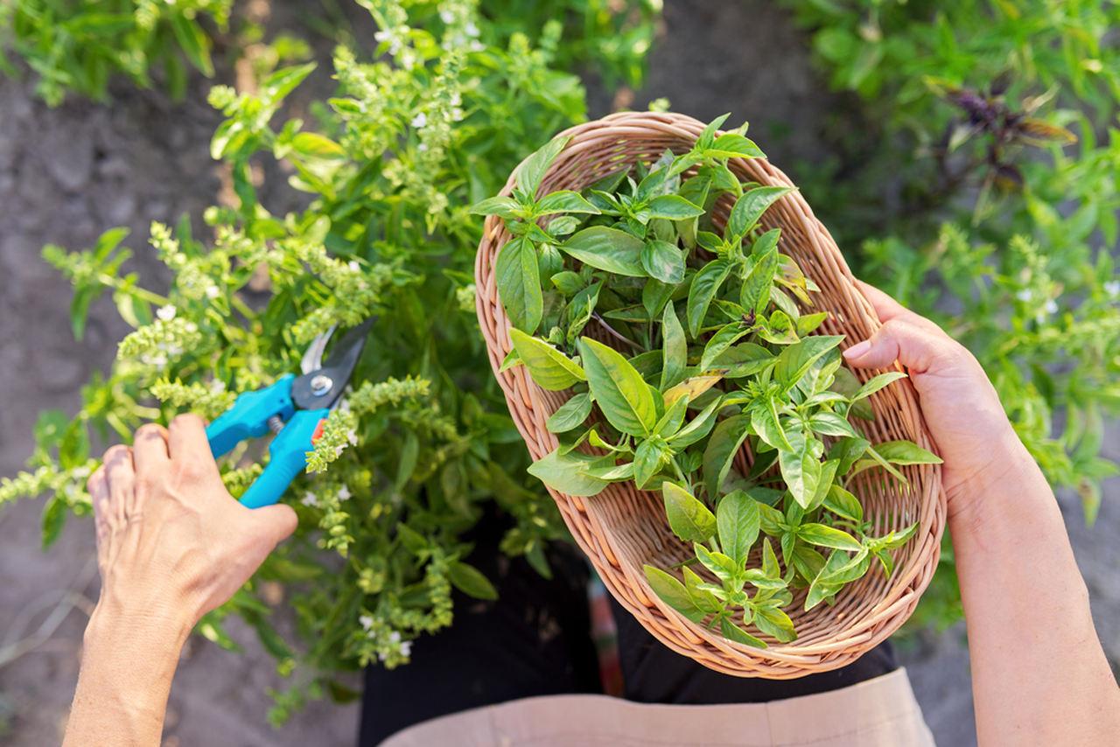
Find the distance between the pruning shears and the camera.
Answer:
17 inches.
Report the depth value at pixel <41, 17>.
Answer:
22 inches.
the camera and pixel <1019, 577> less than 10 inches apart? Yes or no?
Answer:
No.
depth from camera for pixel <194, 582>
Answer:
16 inches.
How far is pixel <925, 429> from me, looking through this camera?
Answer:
16 inches.
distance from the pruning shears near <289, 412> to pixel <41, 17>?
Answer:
12 inches.
